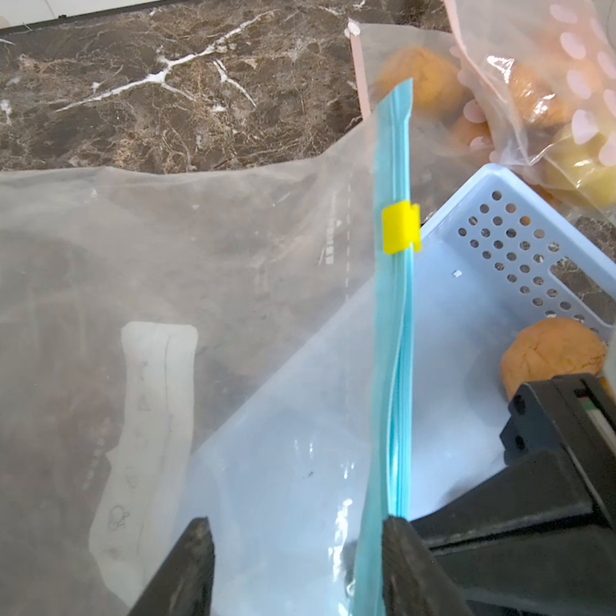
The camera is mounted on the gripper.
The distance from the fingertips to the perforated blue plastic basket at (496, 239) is 31.8 centimetres.
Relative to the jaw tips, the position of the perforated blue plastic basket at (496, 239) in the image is higher.
